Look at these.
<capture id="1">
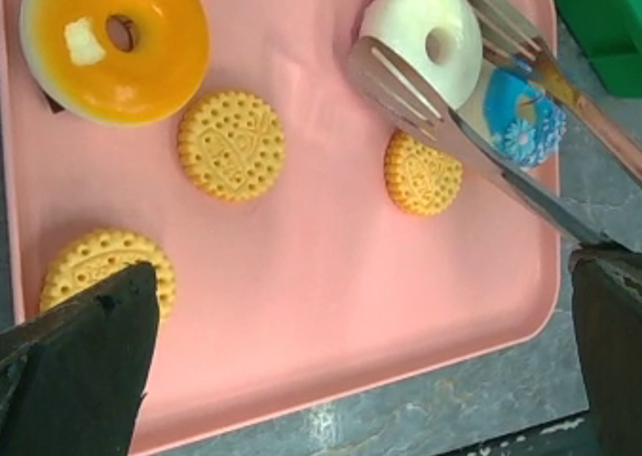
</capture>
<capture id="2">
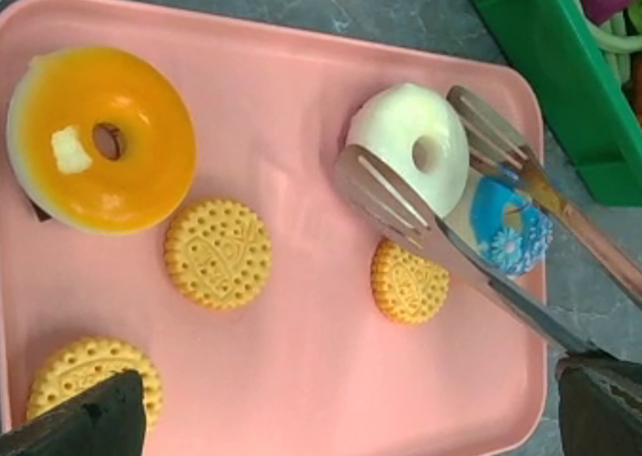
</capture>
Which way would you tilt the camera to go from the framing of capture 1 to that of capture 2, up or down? up
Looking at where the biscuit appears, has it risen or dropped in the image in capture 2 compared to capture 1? dropped
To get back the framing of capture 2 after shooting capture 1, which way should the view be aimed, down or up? up
